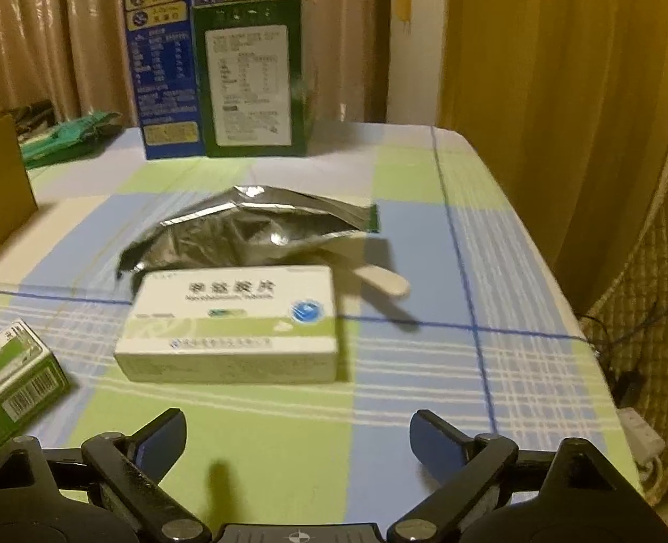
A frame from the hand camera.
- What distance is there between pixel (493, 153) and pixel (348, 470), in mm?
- Taking depth into account, pixel (493, 153) and pixel (348, 470) are 600 mm apart.
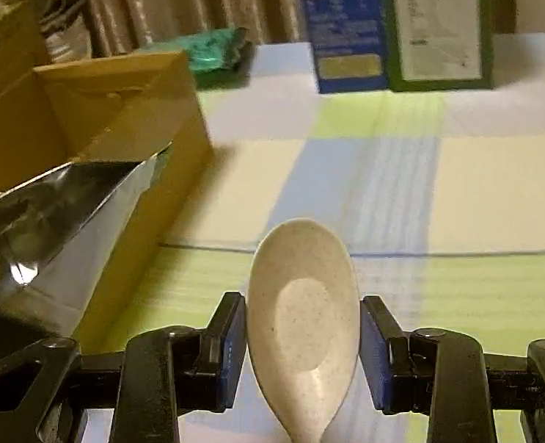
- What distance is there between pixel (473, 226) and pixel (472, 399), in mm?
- Taking depth into account, pixel (473, 226) and pixel (472, 399) are 389 mm apart.
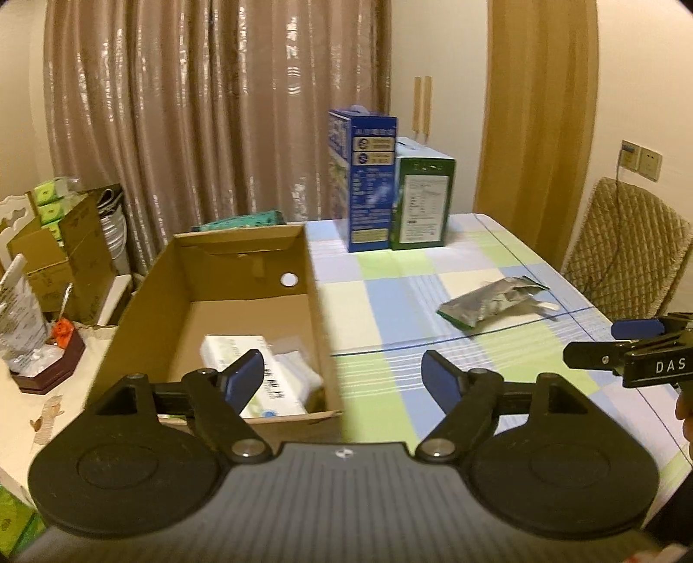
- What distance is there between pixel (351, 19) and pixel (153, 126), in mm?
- Taking depth into account, pixel (351, 19) and pixel (153, 126) are 1049 mm apart.
